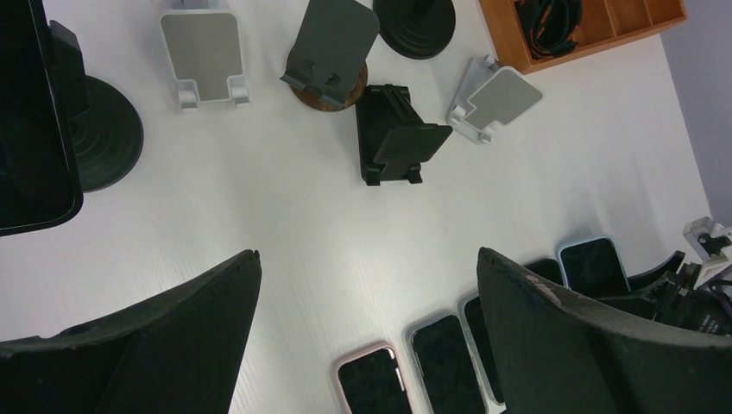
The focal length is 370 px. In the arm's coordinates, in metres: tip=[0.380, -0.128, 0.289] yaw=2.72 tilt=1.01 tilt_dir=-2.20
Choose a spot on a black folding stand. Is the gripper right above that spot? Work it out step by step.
Black folding stand: at (400, 141)
Going straight down, the gripper lands at: (290, 248)
Error right in the image ≈ 0.098 m
Error up in the image ≈ 0.106 m
Image right, in the arm's axes = (cos(yaw), sin(yaw)) = (cos(2.72), sin(2.72)) = (-0.912, 0.409)
Image up, in the arm's axes = (-sin(yaw), cos(yaw)) = (-0.409, -0.912)
Move = error right * image right + error up * image up = 0.098 * (-0.912, 0.409) + 0.106 * (-0.409, -0.912) = (-0.133, -0.057) m
New position = tip + move = (0.380, -0.128) + (-0.133, -0.057) = (0.247, -0.185) m
Length of the move = sqrt((-0.133)^2 + (-0.057)^2) = 0.145 m
Lined up (within 0.02 m)? 0.145 >= 0.02, so no
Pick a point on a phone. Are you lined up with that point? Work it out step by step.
Phone: at (372, 390)
Going straight down, the gripper lands at: (290, 248)
Error right in the image ≈ 0.094 m
Error up in the image ≈ -0.163 m
Image right, in the arm's axes = (cos(yaw), sin(yaw)) = (cos(2.72), sin(2.72)) = (-0.912, 0.409)
Image up, in the arm's axes = (-sin(yaw), cos(yaw)) = (-0.409, -0.912)
Move = error right * image right + error up * image up = 0.094 * (-0.912, 0.409) + (-0.163) * (-0.409, -0.912) = (-0.019, 0.187) m
New position = tip + move = (0.380, -0.128) + (-0.019, 0.187) = (0.361, 0.059) m
Length of the move = sqrt((-0.019)^2 + 0.187^2) = 0.188 m
Lined up (within 0.02 m)? 0.188 >= 0.02, so no
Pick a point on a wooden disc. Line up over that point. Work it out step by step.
Wooden disc: at (306, 97)
Going straight down, the gripper lands at: (290, 248)
Error right in the image ≈ 0.013 m
Error up in the image ≈ 0.169 m
Image right, in the arm's axes = (cos(yaw), sin(yaw)) = (cos(2.72), sin(2.72)) = (-0.912, 0.409)
Image up, in the arm's axes = (-sin(yaw), cos(yaw)) = (-0.409, -0.912)
Move = error right * image right + error up * image up = 0.013 * (-0.912, 0.409) + 0.169 * (-0.409, -0.912) = (-0.081, -0.149) m
New position = tip + move = (0.380, -0.128) + (-0.081, -0.149) = (0.299, -0.277) m
Length of the move = sqrt((-0.081)^2 + (-0.149)^2) = 0.170 m
Lined up already (within 0.02 m)? 0.170 >= 0.02, so no
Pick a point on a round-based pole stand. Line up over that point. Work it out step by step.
Round-based pole stand: at (108, 127)
Going straight down, the gripper lands at: (290, 248)
Error right in the image ≈ -0.173 m
Error up in the image ≈ 0.114 m
Image right, in the arm's axes = (cos(yaw), sin(yaw)) = (cos(2.72), sin(2.72)) = (-0.912, 0.409)
Image up, in the arm's axes = (-sin(yaw), cos(yaw)) = (-0.409, -0.912)
Move = error right * image right + error up * image up = -0.173 * (-0.912, 0.409) + 0.114 * (-0.409, -0.912) = (0.111, -0.175) m
New position = tip + move = (0.380, -0.128) + (0.111, -0.175) = (0.491, -0.303) m
Length of the move = sqrt(0.111^2 + (-0.175)^2) = 0.207 m
Lined up already (within 0.02 m)? 0.207 >= 0.02, so no
